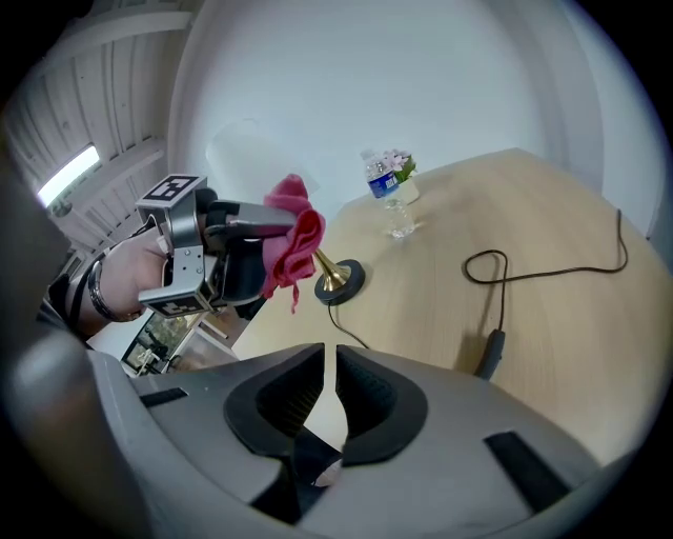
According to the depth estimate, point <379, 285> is 12 inches from the camera.
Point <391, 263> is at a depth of 13 inches.
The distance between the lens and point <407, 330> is 8 inches.
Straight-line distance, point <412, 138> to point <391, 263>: 28 inches.
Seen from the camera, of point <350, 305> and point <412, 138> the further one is point <412, 138>.
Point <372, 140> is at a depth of 27 inches.
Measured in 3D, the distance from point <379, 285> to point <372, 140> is 31 inches.
